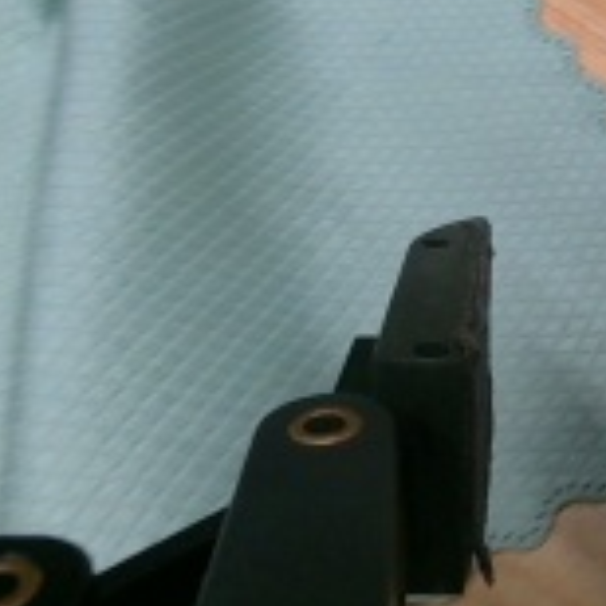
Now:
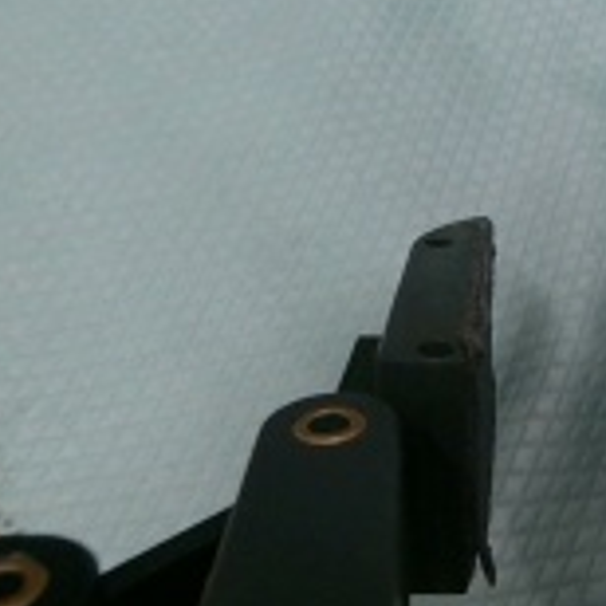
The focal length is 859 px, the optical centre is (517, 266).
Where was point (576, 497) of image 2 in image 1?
moved
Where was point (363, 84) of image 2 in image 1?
hidden
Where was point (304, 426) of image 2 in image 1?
on the gripper
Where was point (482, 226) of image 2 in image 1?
on the gripper
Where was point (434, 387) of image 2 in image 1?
on the gripper
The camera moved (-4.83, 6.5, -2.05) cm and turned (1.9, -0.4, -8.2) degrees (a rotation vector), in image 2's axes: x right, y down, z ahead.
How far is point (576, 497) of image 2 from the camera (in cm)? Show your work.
In image 1: it moved, so can't triangulate
Depth by eye ≈ 10.4 cm
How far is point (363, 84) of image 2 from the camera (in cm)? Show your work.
In image 1: hidden, so can't triangulate
Depth by eye ≈ 13.7 cm
